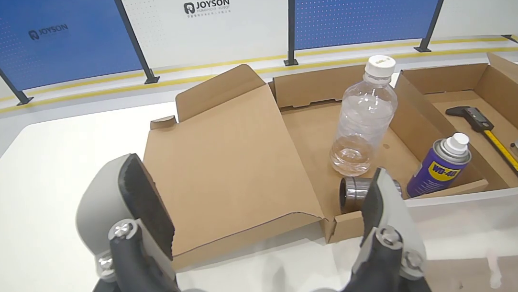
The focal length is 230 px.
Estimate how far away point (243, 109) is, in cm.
43.0
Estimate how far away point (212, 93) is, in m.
0.46
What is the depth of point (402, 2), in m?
2.00
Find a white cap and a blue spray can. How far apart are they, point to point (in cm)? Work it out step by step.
White cap: pixel (380, 67), depth ~ 24.5 cm
Blue spray can: pixel (448, 155), depth ~ 26.3 cm
Offset across the image ~ 13.3 cm
Depth offset = 26.3 - 24.5 = 1.8 cm
Distance = sqrt(offset across the image**2 + depth offset**2) = sqrt(13.3**2 + 1.8**2) = 13.4 cm
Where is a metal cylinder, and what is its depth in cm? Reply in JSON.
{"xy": [353, 188], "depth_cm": 29.8}
